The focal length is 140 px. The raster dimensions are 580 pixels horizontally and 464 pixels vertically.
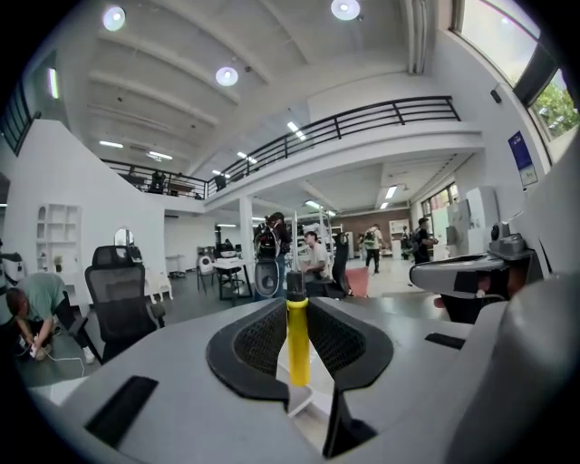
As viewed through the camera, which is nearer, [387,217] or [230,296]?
[230,296]

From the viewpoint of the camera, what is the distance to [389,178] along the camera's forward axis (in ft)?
10.335

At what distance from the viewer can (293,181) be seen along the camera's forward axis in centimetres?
275.9

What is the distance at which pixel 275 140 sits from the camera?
2990mm

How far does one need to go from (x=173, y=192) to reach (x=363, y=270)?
5.767 m

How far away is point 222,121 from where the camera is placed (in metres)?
3.984

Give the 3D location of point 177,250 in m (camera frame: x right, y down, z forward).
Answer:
(-4.011, 0.671, 3.846)

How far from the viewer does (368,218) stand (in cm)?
550.8

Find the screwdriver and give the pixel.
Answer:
(298, 338)

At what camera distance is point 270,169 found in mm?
2767

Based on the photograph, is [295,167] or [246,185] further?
[246,185]

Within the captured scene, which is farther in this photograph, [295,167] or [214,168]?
[214,168]

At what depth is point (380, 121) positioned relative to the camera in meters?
1.934

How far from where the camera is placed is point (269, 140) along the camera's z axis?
5.200 meters

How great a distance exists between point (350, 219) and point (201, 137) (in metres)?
7.206

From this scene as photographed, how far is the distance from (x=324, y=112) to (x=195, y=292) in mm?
4987

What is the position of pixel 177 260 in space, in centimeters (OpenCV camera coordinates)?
(-400.3, 101.1, 380.8)

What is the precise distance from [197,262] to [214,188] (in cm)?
303.4
